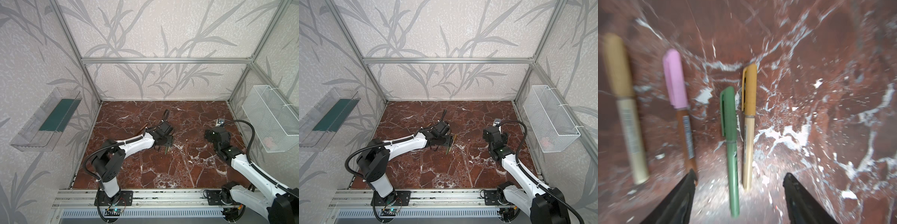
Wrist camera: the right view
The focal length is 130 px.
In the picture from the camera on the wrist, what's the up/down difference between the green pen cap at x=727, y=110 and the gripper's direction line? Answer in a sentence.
On the wrist cam picture, the green pen cap at x=727, y=110 is away from where the fingers aim, vertically, by 1.5 cm up.
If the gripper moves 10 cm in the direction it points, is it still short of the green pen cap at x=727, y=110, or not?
No
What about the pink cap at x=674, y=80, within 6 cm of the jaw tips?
No
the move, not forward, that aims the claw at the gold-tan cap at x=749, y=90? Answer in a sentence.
In the plane normal to the approach direction, the tool must move to align with the gold-tan cap at x=749, y=90 by 1.3 cm right and 3.2 cm up.
